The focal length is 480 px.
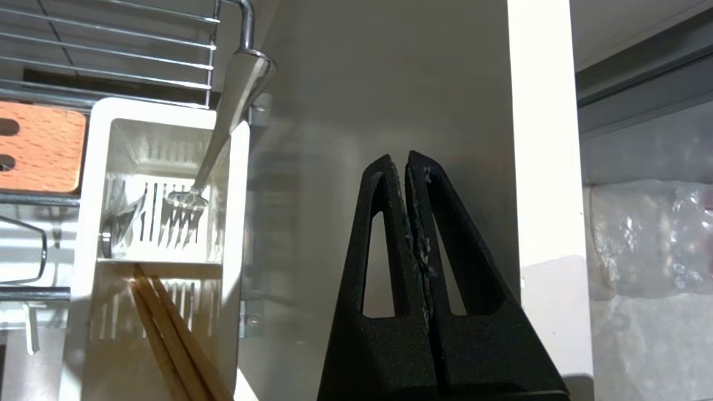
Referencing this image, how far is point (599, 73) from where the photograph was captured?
2.160 feet

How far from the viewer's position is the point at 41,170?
0.263m

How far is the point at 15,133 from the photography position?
26.0cm

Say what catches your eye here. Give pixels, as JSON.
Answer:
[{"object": "pull-out dish rack", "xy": [122, 25]}, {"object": "white utensil cup", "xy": [94, 237]}]

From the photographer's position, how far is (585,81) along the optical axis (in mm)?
675
